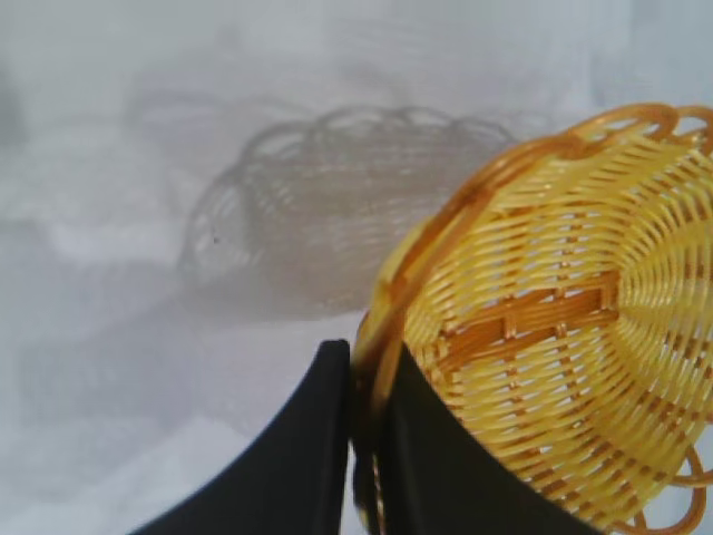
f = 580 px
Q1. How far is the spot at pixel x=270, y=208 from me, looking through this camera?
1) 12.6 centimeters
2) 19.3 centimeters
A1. 2) 19.3 centimeters

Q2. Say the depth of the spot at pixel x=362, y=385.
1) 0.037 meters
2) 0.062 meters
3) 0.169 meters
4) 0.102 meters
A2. 4) 0.102 meters

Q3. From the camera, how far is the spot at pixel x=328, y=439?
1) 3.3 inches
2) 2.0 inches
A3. 1) 3.3 inches

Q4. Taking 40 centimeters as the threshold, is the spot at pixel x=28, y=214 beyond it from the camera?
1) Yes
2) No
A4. 2) No

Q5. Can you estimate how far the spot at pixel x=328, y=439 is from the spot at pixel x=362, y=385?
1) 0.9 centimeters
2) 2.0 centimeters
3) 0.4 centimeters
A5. 2) 2.0 centimeters

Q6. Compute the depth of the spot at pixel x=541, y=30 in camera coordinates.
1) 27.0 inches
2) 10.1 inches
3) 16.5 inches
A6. 2) 10.1 inches

